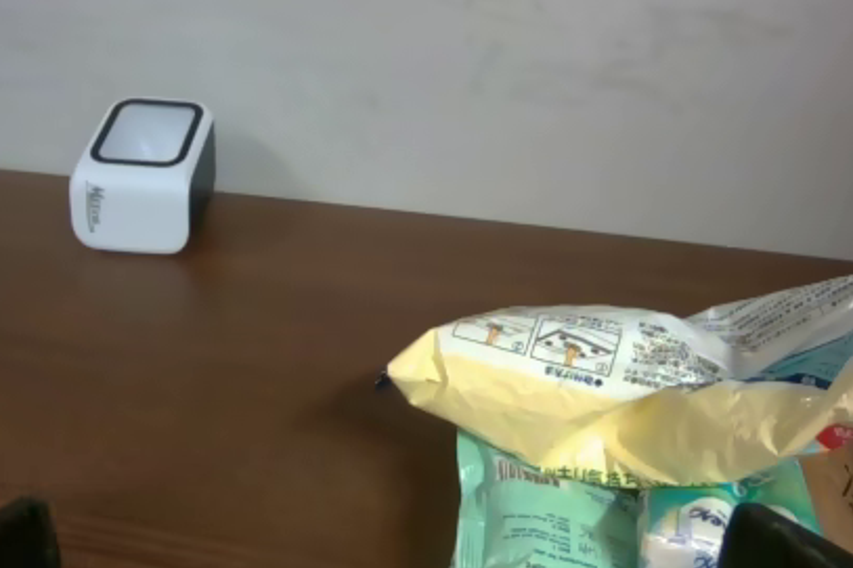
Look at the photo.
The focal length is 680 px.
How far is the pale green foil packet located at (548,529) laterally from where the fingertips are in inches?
right 2.3 inches

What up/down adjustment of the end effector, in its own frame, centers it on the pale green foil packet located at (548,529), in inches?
down 4.3 inches

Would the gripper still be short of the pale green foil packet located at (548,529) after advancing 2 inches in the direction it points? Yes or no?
yes

